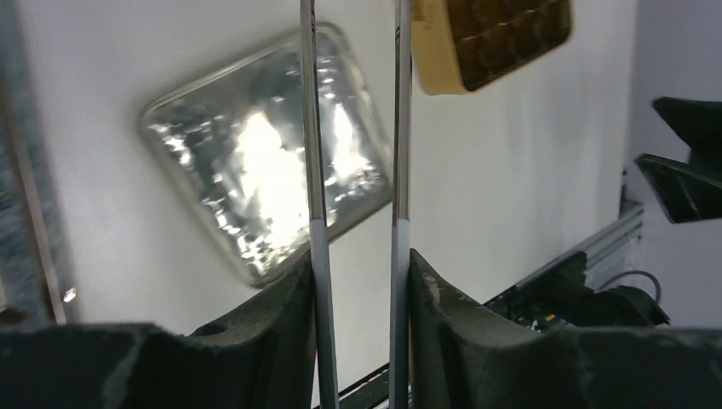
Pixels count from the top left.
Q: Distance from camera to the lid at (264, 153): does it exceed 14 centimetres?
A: yes
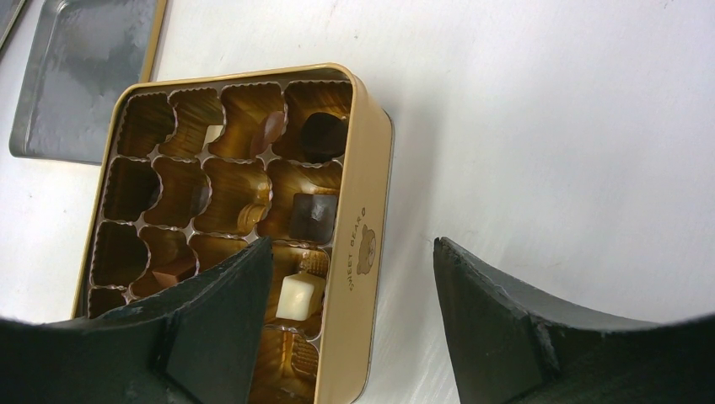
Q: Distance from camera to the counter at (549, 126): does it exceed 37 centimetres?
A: no
